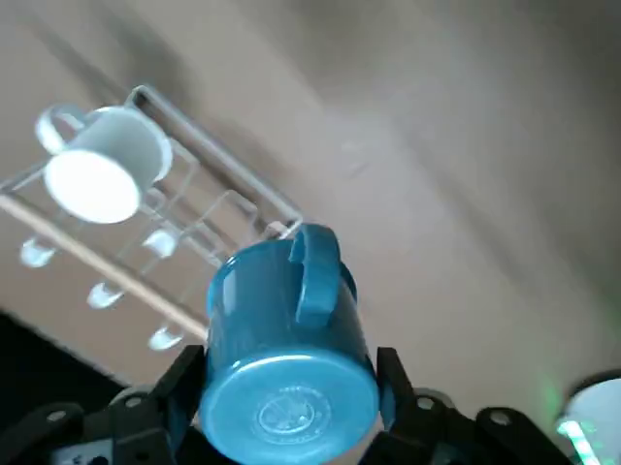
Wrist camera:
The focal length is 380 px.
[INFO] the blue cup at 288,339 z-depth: 4.8in
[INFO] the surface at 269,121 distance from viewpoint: 15.8in
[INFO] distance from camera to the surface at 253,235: 19.1in
